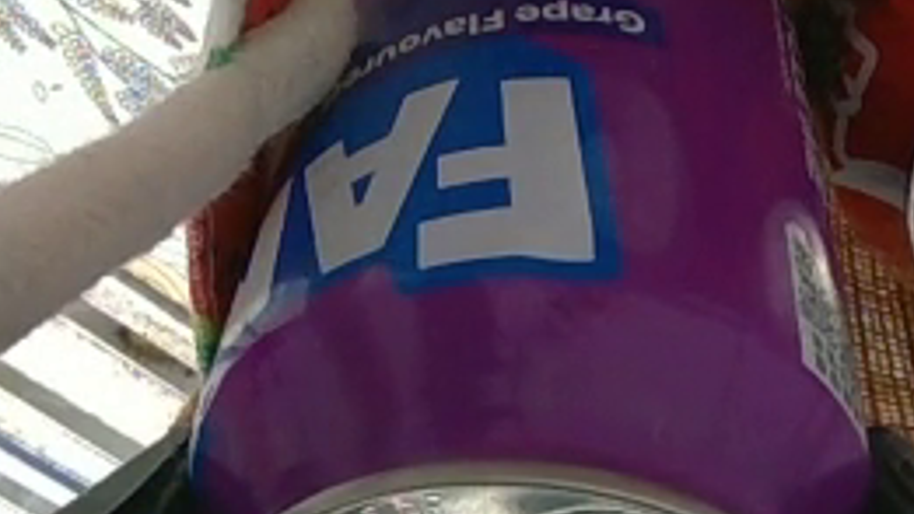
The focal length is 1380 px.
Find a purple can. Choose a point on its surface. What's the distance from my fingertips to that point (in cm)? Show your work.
Where the fingertips would meet: at (531, 418), depth ≈ 14.9 cm
Purple can: at (527, 407), depth ≈ 10.5 cm
Ahead = object depth − fingertip depth = 10.5 − 14.9 = -4.4 cm
Right of the fingertips ≈ 0.0 cm
Down from the fingertips ≈ -0.6 cm
Distance = √(ahead² + right² + down²) = √((-4.4)² + 0.0² + (-0.6)²) = 4.4 cm
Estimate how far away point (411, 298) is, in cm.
11.0
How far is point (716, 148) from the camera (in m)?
0.129
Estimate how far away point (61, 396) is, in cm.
33.6
